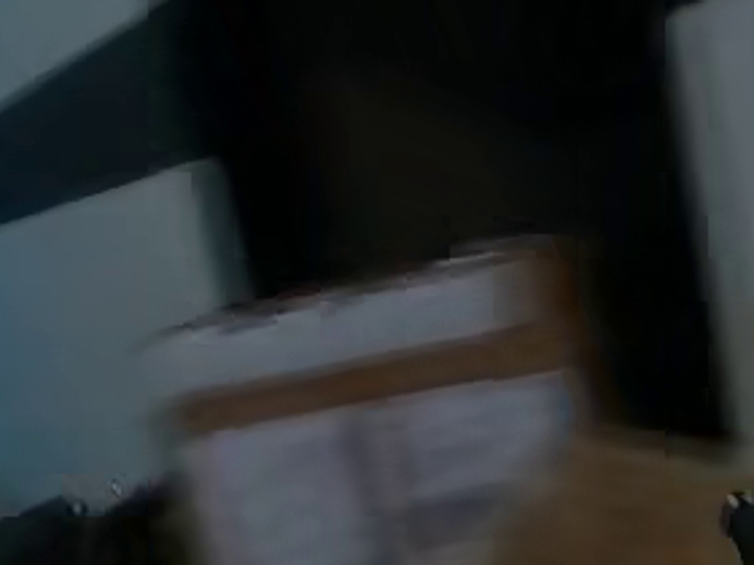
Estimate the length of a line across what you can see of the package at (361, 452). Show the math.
Actual size: about 22.1 cm
Edge pixels: (189, 495), (583, 397)
Size in the image = sqrt((583 - 189)^2 + (495 - 397)^2) = 406 px
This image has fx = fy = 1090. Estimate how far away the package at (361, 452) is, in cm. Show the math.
Depth = focal length * actual size / size in the image = 1090 * 22.1 / 406 = 59.3 cm
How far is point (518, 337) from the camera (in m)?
0.544
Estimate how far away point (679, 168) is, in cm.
85.7
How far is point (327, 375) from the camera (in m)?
0.577
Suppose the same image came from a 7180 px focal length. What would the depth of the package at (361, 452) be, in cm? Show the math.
Depth = focal length * actual size / size in the image = 7180 * 22.1 / 406 = 390.8 cm
